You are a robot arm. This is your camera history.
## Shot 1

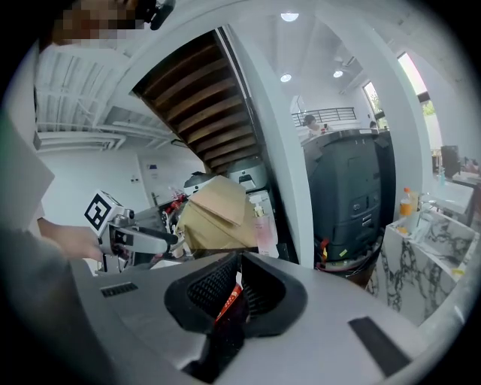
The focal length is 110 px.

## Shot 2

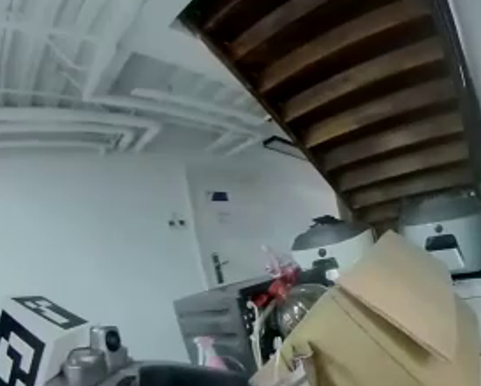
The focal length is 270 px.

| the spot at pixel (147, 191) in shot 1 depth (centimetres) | 215.2 |
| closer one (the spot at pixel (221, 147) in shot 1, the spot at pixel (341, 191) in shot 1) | spot at pixel (341, 191) in shot 1 |
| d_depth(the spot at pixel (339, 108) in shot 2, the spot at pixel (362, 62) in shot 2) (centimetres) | 27.5 |
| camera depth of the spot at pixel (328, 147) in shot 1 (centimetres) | 56.7 |
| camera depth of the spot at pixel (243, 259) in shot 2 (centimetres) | 314.3 |
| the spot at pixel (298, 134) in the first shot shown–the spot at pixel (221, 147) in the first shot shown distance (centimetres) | 191.9 |
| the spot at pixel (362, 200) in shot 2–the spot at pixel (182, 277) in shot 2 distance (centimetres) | 188.5 |
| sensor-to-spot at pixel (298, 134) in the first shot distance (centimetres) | 54.4 |
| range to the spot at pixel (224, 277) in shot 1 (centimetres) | 8.1 |
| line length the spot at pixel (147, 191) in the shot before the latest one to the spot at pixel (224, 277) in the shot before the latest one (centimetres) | 295.9 |
